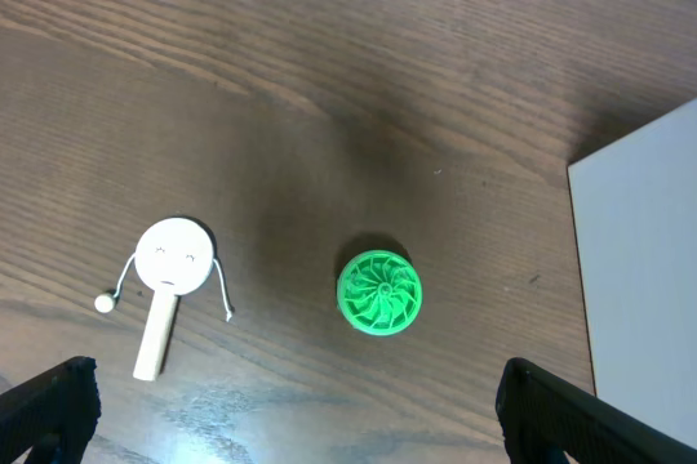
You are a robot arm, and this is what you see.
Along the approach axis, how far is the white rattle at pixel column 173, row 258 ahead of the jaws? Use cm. 16.5 cm
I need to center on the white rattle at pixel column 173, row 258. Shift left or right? left
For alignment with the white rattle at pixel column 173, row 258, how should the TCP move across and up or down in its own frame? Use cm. left 7.6 cm; down 6.2 cm
